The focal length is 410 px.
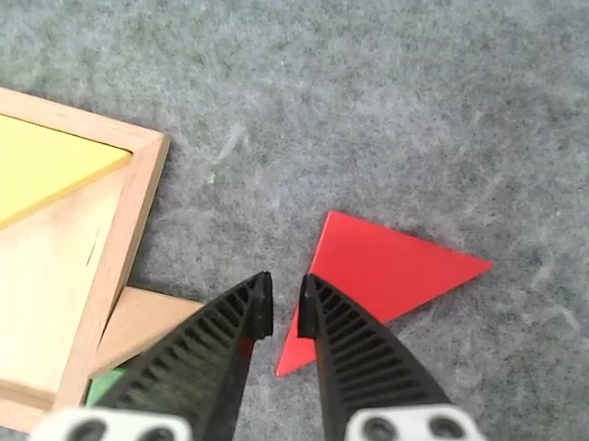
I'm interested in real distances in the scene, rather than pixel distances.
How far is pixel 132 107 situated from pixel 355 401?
0.495ft

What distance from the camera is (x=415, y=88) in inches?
7.01

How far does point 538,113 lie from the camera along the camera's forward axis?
17.8 centimetres

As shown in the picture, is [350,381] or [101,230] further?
[101,230]

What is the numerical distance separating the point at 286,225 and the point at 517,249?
9.5 cm

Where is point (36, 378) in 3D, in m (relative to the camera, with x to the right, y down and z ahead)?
(-0.103, 0.061, 0.161)

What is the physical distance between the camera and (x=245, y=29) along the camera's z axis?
0.180 meters

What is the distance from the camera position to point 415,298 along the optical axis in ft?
0.531

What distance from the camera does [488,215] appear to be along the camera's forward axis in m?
0.172

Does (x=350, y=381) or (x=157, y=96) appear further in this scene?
(x=157, y=96)

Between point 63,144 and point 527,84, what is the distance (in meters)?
0.193

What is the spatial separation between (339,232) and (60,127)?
0.385ft

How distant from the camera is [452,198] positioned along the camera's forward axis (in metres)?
0.173

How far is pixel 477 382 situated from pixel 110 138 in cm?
17.5

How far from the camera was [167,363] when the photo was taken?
92 millimetres

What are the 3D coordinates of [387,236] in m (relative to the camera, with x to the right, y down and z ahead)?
(0.034, 0.006, 0.164)

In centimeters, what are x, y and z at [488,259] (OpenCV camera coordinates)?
(7.6, 1.6, 17.1)

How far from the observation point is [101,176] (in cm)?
16.7

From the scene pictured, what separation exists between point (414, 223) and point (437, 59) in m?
0.072

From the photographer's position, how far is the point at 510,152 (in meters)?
0.176
